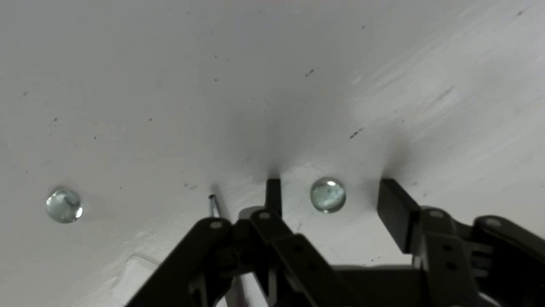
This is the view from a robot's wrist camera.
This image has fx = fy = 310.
Would you say the spot at pixel (446, 76) is behind the spot at pixel (360, 195), depth-wise, from the camera's view?
A: No
B: Yes
A: No
Would you say the spot at pixel (272, 69) is behind the spot at pixel (114, 249), depth-wise, from the camera's view?
A: No
B: Yes
A: No
camera to the spot at pixel (58, 44) distance pls
A: 14 centimetres
B: 7 centimetres
C: 67 centimetres
D: 31 centimetres
A: 14 centimetres
please estimate depth for the spot at pixel (488, 105)
A: 15 centimetres
B: 29 centimetres
A: 15 centimetres
I want to know how far the spot at pixel (446, 76) is from the spot at pixel (360, 195).
A: 2 centimetres
B: 3 centimetres
C: 7 centimetres
C: 7 centimetres
I'd like the distance from the camera to the spot at pixel (373, 110).
A: 15 centimetres
B: 7 centimetres
C: 10 centimetres
A: 15 centimetres
